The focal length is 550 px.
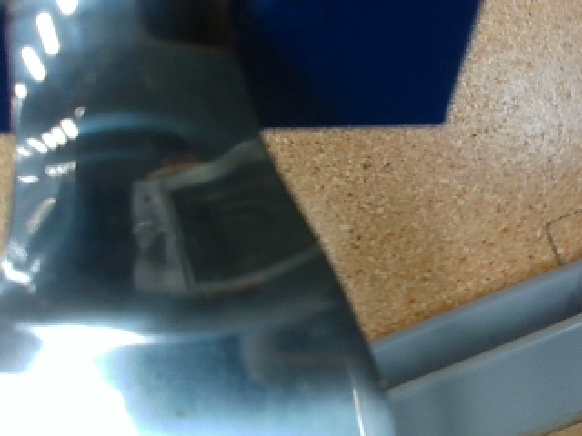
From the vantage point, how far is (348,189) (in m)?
0.207

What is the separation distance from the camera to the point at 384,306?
0.204 meters

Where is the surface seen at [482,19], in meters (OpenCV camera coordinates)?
(0.066, -0.071, 0.203)

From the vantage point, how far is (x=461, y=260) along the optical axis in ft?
0.661

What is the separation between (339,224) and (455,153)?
49 millimetres

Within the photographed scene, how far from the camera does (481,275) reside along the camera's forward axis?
20.1 cm

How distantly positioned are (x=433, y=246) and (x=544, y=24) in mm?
88

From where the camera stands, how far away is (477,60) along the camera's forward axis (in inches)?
7.98

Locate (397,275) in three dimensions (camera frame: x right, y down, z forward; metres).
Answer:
(0.036, 0.022, 0.204)

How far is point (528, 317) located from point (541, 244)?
0.085 ft

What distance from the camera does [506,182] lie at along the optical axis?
0.657ft

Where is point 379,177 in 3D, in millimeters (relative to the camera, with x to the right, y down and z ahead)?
(29, -14, 206)

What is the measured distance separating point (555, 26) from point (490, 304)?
0.102m

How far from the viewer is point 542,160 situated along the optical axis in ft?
0.653

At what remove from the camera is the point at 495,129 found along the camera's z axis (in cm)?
20.1

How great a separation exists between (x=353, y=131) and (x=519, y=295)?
0.083 m

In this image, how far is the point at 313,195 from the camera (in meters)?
0.209

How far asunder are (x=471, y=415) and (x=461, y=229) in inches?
2.56
